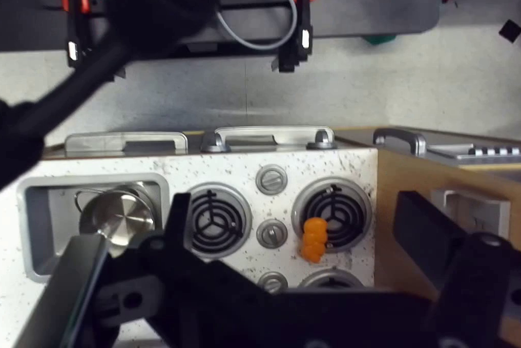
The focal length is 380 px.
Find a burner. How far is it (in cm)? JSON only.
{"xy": [332, 199], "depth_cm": 65.1}
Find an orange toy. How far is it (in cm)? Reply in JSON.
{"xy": [314, 236], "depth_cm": 63.2}
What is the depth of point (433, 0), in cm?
47.8
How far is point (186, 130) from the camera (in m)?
1.25
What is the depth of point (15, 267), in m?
0.66
